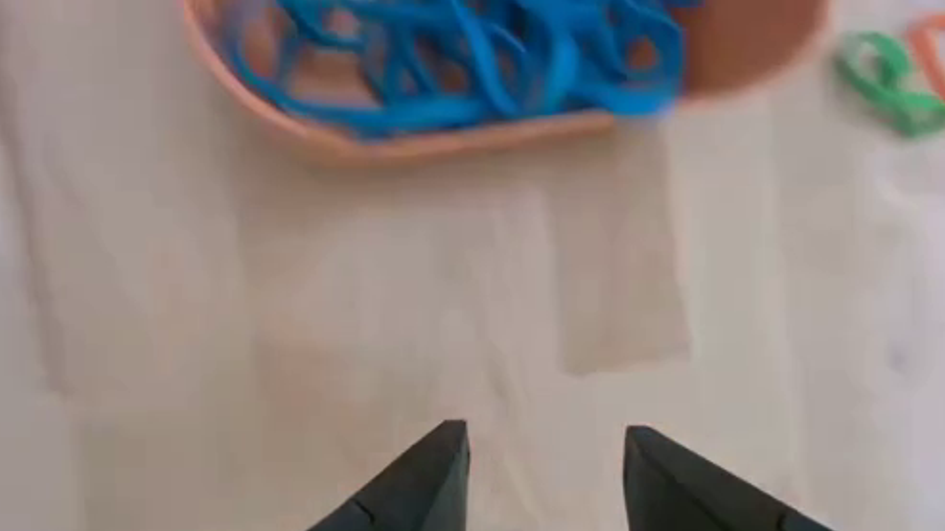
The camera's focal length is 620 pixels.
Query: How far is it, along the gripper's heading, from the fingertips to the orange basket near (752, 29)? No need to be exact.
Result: 0.10 m
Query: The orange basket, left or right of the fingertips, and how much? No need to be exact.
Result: Right by 0.06 m
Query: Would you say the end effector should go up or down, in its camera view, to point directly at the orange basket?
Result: Up
